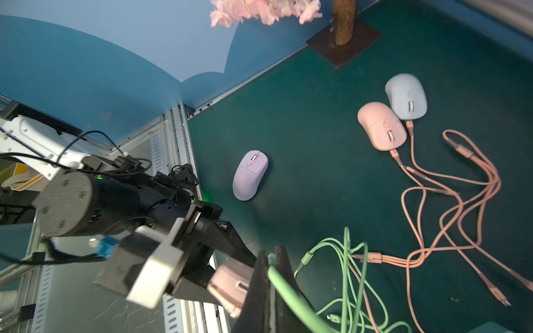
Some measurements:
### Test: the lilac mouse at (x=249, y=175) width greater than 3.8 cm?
yes

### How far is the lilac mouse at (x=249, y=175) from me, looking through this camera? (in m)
0.411 m

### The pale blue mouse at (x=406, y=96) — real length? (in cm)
10.0 cm

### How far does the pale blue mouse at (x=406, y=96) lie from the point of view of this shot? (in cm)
37.9 cm

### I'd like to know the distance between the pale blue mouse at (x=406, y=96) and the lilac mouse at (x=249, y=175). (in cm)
35.6 cm

